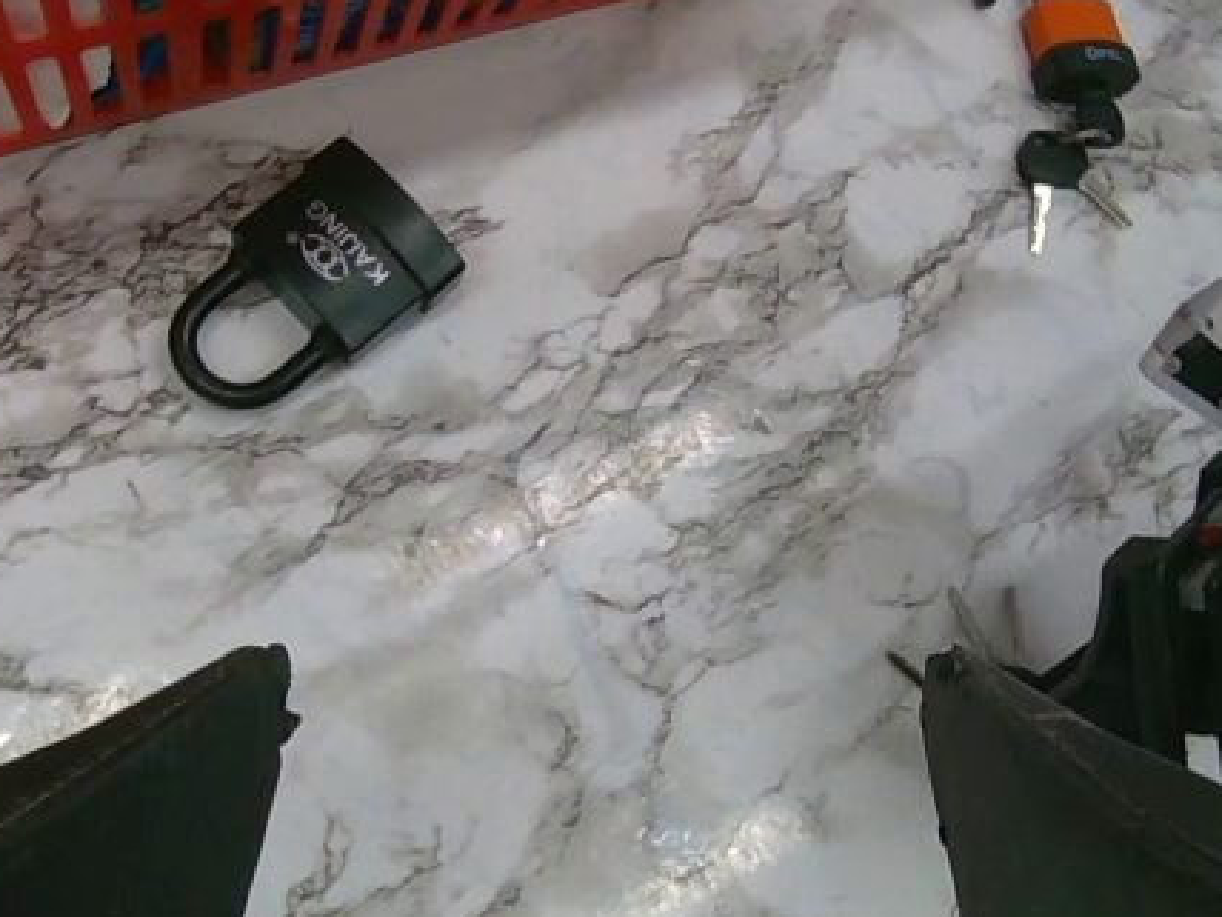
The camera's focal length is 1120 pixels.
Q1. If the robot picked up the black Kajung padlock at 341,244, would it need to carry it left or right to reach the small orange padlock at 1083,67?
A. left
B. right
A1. B

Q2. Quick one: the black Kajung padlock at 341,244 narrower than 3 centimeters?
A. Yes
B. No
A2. B

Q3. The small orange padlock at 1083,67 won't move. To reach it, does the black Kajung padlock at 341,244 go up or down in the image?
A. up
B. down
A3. A

